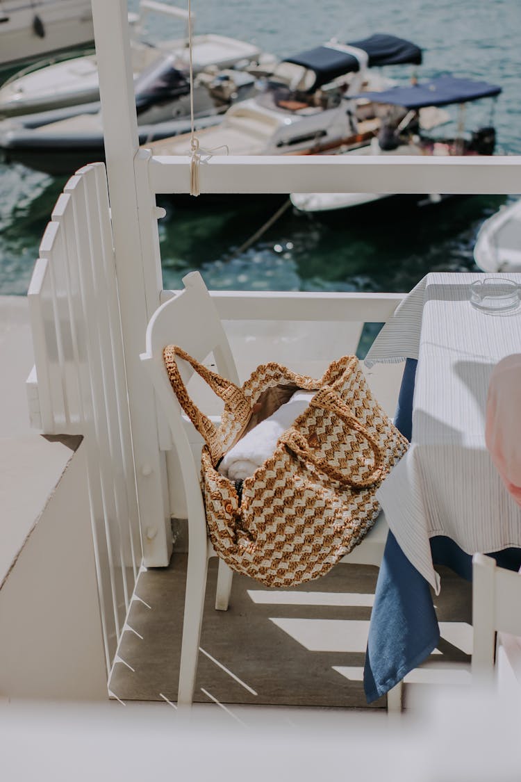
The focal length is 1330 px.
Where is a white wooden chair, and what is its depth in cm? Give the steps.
Position in the image: (203, 341)
Edges: (184, 279), (190, 701)
Apparent span = √((190 - 184)² + (701 - 279)²) = 422 px
Actual span ≈ 84.8 cm
Distance = focal length · actual span / apparent span = 1330 · 84.8 / 422 = 267.3 cm
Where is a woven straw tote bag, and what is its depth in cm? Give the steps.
Position in the image: (296, 471)
Edges: (290, 370), (294, 584)
Apparent span = √((294 - 290)² + (584 - 370)²) = 214 px
Actual span ≈ 41.3 cm
Distance = focal length · actual span / apparent span = 1330 · 41.3 / 214 = 256.7 cm
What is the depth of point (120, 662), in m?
2.946
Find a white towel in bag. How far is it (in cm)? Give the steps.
Position in the image: (262, 438)
Edges: (226, 475), (309, 392)
Apparent span = √((309 - 226)² + (475 - 392)²) = 117 px
Actual span ≈ 23.4 cm
Distance = focal length · actual span / apparent span = 1330 · 23.4 / 117 = 266.0 cm
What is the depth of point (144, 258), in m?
2.948
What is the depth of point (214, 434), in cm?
264.6
